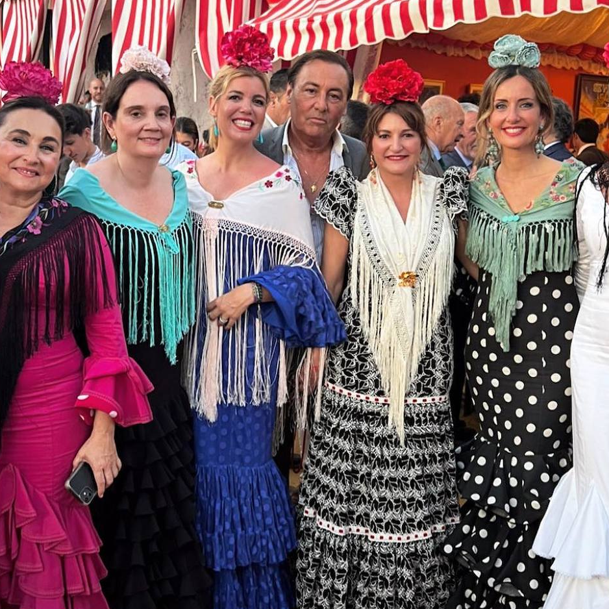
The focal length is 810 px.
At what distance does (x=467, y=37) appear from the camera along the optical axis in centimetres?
851

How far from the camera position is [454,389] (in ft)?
13.9

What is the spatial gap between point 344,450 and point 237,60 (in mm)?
1531

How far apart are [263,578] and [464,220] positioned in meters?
1.55

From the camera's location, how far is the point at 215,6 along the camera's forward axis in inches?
311

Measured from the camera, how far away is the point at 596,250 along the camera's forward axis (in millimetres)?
2666

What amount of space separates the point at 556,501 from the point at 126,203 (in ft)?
5.83

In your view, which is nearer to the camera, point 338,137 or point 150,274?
point 150,274

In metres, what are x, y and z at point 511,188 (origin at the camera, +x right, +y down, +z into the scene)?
(0.76, -0.43, 2.96)

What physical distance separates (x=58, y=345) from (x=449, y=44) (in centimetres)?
736

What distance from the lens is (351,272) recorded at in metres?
3.05

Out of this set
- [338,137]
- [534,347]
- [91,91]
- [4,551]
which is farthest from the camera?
[91,91]

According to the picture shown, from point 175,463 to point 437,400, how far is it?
101cm

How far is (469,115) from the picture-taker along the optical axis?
562 cm

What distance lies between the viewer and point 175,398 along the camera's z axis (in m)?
2.85

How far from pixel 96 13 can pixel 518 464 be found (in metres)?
8.71

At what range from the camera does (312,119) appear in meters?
3.44

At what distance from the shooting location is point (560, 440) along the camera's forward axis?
2900 millimetres

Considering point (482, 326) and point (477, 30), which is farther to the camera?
point (477, 30)

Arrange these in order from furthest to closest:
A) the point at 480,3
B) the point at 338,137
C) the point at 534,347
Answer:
the point at 480,3
the point at 338,137
the point at 534,347

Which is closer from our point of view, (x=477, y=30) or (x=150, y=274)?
(x=150, y=274)

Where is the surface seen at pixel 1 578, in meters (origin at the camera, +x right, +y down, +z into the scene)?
(-0.90, 0.81, 2.41)

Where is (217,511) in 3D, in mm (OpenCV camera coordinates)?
(-316, 748, 2945)
